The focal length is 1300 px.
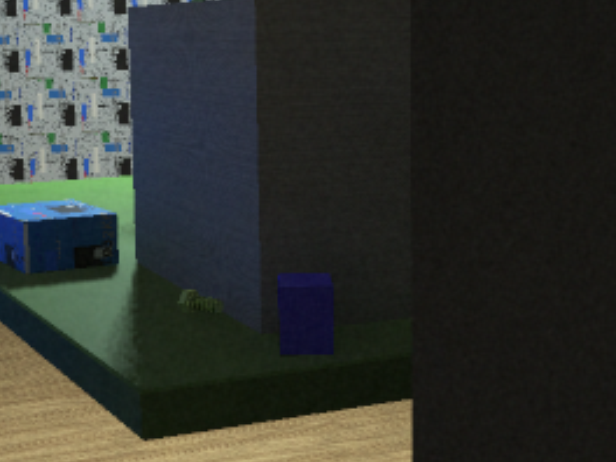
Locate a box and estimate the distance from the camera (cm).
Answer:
(52, 236), 108.7 cm

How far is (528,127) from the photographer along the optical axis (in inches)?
16.55

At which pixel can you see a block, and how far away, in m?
(306, 313), 0.800 m

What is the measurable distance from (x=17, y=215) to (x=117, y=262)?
94 mm

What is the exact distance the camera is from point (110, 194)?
5.232 ft

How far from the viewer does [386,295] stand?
2.930ft

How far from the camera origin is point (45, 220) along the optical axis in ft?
3.552

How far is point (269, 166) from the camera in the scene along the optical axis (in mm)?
846

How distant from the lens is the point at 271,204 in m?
0.850

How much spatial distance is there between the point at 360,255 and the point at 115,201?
0.701 m

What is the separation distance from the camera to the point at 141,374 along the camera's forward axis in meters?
0.763

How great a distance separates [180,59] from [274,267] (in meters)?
0.206

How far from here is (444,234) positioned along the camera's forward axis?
1.350 ft

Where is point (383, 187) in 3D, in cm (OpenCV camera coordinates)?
(5.1, -2.9, 88.1)

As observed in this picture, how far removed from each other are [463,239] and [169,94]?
0.623 m

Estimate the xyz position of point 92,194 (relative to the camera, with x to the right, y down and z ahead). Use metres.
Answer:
(-0.266, -0.045, 1.597)
